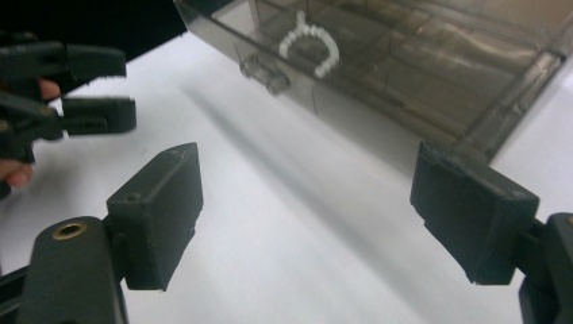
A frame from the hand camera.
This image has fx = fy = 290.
Prompt: Nearer to camera: point (303, 228), or point (115, 242)?
Response: Comparing how far point (303, 228) and point (115, 242) are from the camera, the nearer is point (115, 242).

Prompt: Nearer to camera: point (41, 154), or point (558, 173)?
Response: Comparing how far point (41, 154) and point (558, 173) are from the camera, the nearer is point (558, 173).

Prompt: What's the range from the camera to point (441, 282)?
Response: The estimated depth of point (441, 282) from the camera is 17.3 centimeters.

Prompt: Tell me how far into the scene point (212, 286) sits, measured from the camera.
Response: Point (212, 286) sits 19.0 centimeters from the camera.

